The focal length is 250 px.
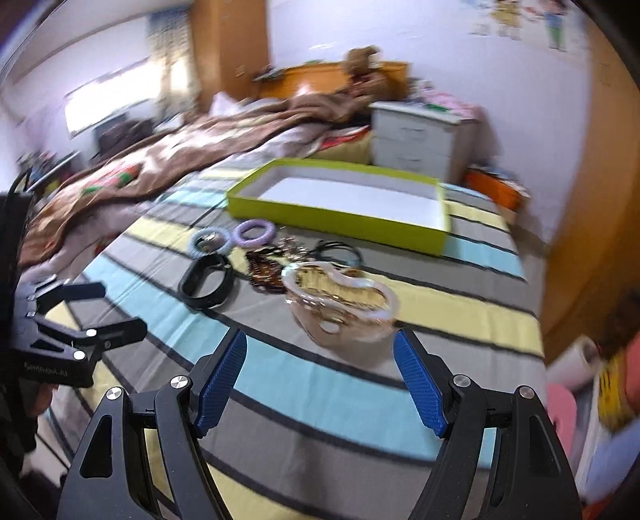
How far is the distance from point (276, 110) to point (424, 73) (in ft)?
2.993

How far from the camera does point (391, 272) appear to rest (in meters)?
0.234

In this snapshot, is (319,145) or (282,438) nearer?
(282,438)

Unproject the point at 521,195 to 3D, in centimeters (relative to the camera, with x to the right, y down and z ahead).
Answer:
(95.6, -34.4, 82.6)

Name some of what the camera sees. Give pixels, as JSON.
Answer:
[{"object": "box", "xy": [343, 204]}]

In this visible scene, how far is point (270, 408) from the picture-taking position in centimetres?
14.5

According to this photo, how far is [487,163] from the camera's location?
0.999 meters

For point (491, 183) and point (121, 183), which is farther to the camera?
point (491, 183)

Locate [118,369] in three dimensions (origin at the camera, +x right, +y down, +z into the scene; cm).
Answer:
(-18.1, 9.1, 15.3)

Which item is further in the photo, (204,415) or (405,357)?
(405,357)

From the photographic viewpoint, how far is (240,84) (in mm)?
1705

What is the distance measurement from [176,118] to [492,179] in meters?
2.790

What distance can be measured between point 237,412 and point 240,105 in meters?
2.087

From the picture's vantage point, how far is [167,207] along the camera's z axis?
369mm

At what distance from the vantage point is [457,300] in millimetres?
203

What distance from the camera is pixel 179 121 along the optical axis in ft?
6.269

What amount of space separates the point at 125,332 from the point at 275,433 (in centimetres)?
12.1

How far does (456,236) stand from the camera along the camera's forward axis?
0.276 meters
